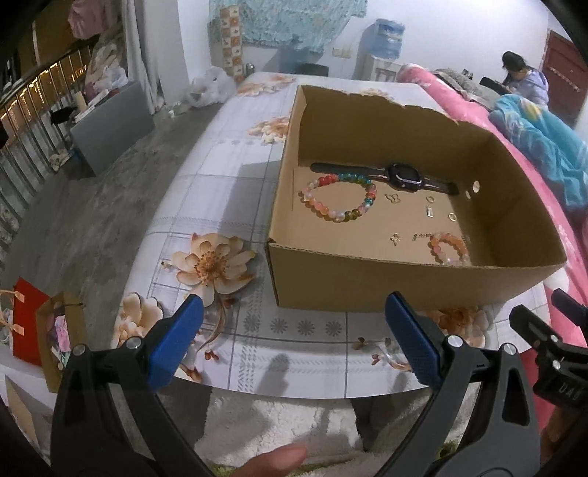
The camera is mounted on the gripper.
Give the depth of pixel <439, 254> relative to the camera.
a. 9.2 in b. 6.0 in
a. 9.2 in
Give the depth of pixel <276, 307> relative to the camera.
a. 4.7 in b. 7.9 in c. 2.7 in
b. 7.9 in
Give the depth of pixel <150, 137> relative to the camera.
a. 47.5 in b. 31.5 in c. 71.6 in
a. 47.5 in
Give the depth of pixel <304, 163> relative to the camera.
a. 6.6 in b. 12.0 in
b. 12.0 in
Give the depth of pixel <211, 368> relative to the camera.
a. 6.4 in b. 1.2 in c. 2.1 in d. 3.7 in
a. 6.4 in
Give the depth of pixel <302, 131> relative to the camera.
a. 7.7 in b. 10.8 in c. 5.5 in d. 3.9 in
b. 10.8 in
